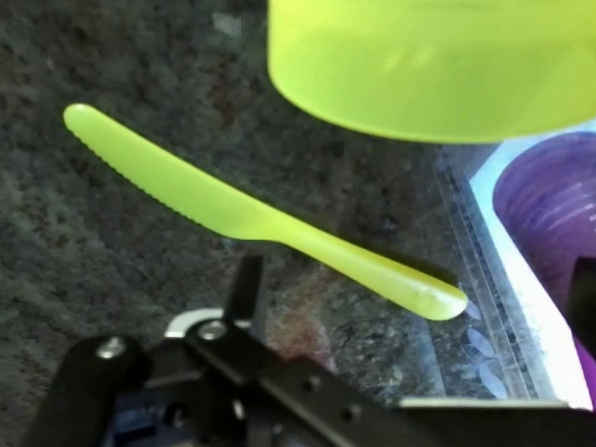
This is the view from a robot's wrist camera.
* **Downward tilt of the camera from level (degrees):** 45
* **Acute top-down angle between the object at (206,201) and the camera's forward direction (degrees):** 53
